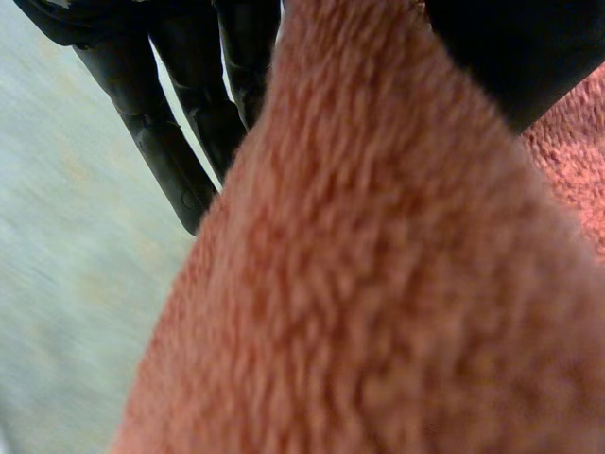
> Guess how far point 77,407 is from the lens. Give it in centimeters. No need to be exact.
53
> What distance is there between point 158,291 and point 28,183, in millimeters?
254
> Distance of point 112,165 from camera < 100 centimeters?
Yes
